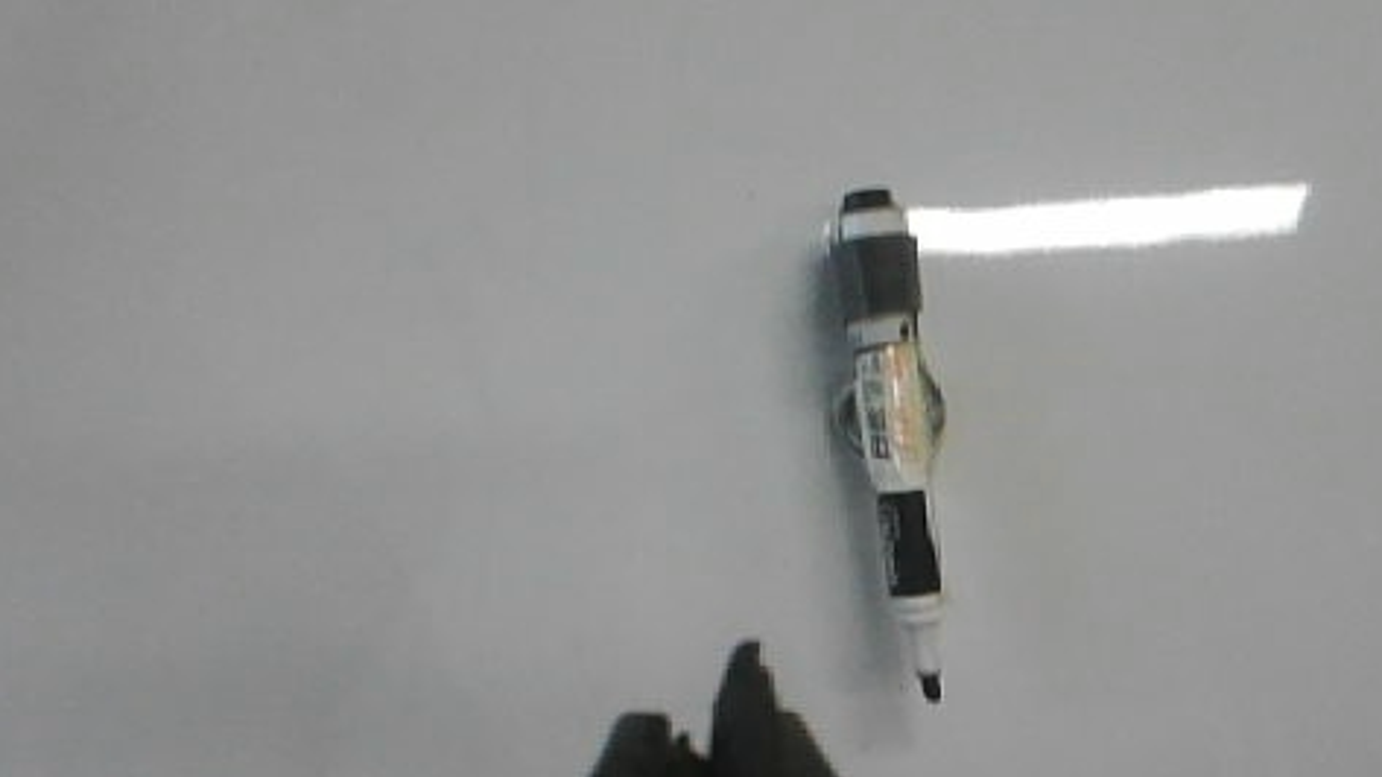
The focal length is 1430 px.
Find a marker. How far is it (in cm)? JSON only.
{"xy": [892, 404], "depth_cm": 36.1}
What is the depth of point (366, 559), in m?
0.396
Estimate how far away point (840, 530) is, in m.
0.394
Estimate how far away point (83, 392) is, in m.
0.390
